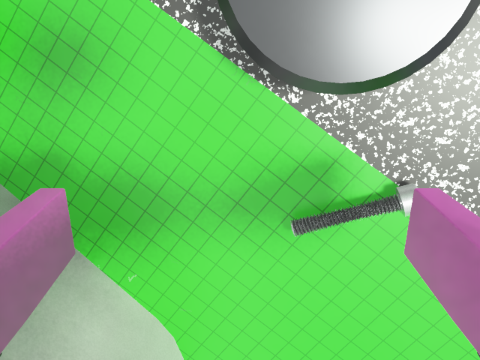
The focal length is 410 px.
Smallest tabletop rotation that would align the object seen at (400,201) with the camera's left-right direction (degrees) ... 19
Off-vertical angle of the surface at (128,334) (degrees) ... 0
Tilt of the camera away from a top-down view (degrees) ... 19
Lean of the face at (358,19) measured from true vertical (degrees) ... 90
